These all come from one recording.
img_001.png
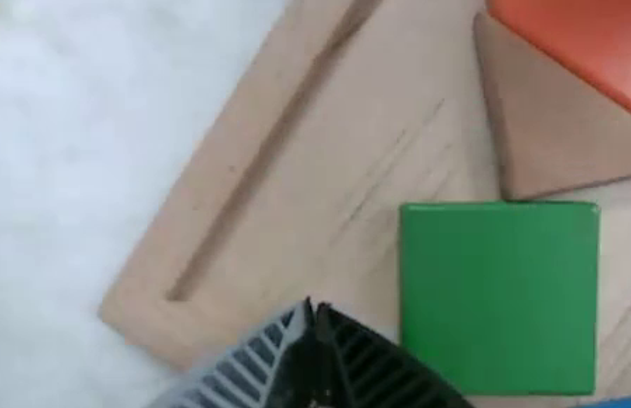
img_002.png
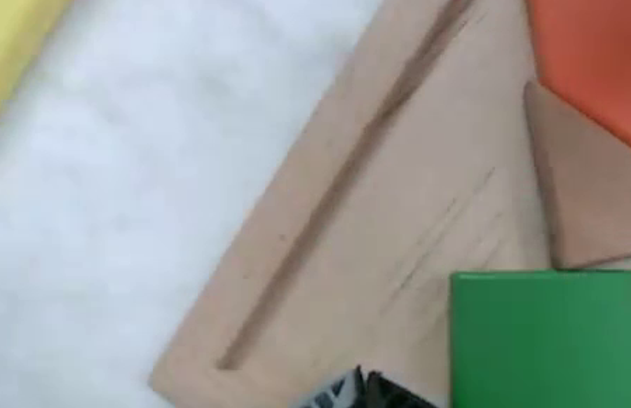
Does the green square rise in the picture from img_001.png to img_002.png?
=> No
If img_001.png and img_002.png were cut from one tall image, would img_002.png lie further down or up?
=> Up
